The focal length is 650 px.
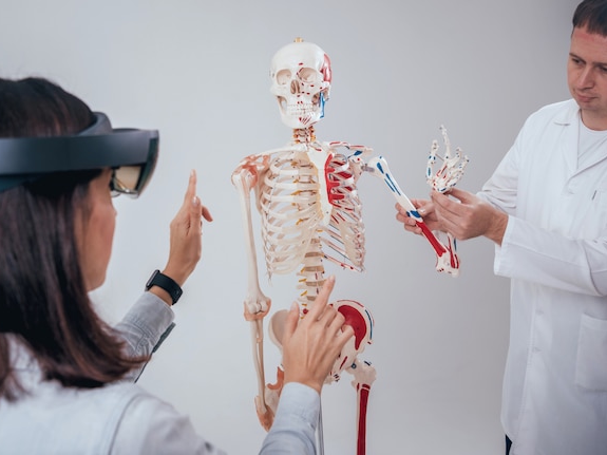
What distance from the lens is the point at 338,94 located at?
257cm

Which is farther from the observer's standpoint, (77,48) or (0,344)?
(77,48)

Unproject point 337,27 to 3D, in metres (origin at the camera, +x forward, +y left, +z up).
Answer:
(2.54, -0.13, 0.78)

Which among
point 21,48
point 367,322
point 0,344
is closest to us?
point 0,344

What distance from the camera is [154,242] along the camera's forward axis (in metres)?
2.56

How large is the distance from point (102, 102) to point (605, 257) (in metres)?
1.81

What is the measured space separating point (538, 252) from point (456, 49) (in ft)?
4.22

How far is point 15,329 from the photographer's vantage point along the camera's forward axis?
33.3 inches

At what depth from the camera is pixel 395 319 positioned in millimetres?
2715

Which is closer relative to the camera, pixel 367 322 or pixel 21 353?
pixel 21 353

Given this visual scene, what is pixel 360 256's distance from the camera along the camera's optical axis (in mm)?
1784

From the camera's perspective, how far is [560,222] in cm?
174

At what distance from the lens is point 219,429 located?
2553 mm

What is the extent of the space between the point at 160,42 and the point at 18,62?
0.52 metres

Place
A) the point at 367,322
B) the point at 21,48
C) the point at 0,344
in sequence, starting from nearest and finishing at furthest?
the point at 0,344, the point at 367,322, the point at 21,48

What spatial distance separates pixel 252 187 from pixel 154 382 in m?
1.26

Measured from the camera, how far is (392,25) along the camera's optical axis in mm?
2586

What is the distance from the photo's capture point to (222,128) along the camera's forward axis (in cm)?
252

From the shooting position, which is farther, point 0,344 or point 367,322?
point 367,322

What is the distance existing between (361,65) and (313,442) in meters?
1.85

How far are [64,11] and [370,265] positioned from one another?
1.53 meters

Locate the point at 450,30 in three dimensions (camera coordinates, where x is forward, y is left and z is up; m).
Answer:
(2.62, -0.59, 0.80)

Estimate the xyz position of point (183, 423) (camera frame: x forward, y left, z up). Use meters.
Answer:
(0.87, 0.16, -0.26)
